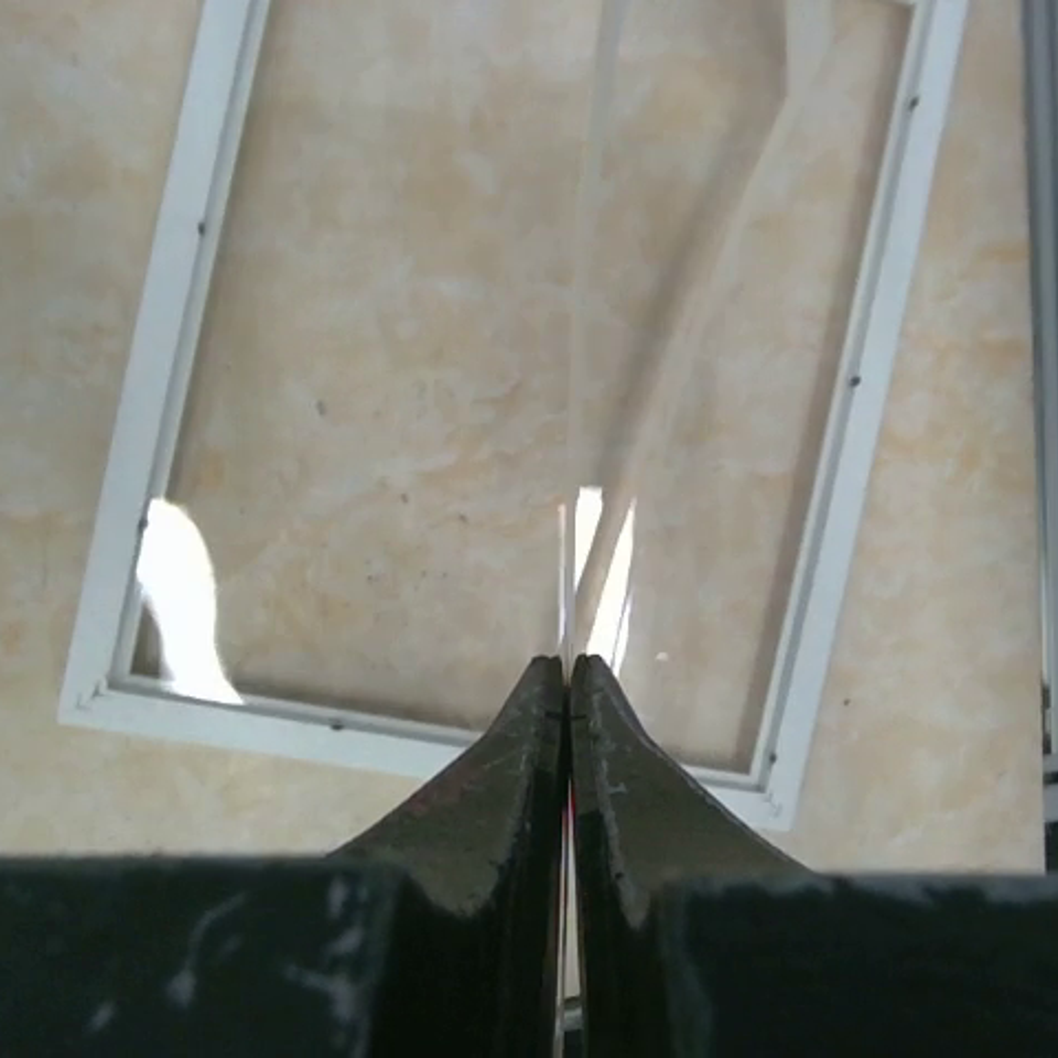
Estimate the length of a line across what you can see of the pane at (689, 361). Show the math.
Actual size ≈ 12.9 cm
Opposite edges: (590, 341), (830, 391)
Apparent size = √((830 - 590)² + (391 - 341)²) = 245 px
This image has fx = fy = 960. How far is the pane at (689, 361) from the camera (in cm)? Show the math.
Distance from the camera = focal length × actual size / apparent size = 960 × 12.9 / 245 = 50.5 cm
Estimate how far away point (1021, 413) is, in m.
0.522
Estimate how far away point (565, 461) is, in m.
0.468
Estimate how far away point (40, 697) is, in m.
0.422
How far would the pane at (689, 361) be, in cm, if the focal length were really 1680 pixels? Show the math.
Distance from the camera = focal length × actual size / apparent size = 1680 × 12.9 / 245 = 88.5 cm
